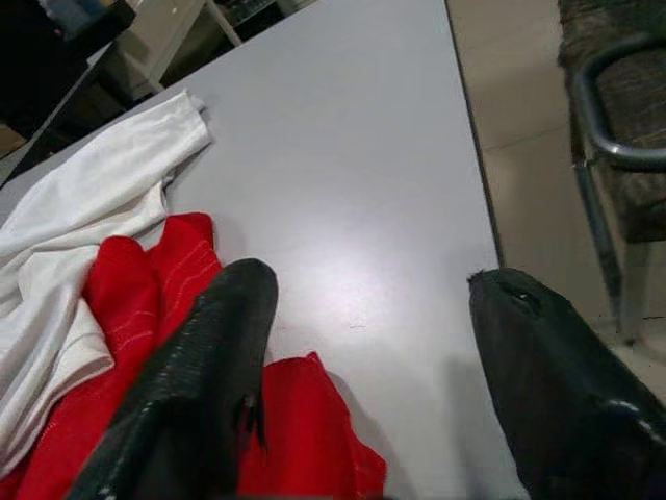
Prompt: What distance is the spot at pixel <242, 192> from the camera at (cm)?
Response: 31 cm

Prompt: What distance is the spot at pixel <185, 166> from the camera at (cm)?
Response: 39 cm

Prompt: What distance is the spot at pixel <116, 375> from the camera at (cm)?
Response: 21 cm

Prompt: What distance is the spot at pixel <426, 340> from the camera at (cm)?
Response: 17 cm

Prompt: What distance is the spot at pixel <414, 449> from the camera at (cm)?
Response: 15 cm

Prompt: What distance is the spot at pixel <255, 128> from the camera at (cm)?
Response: 36 cm

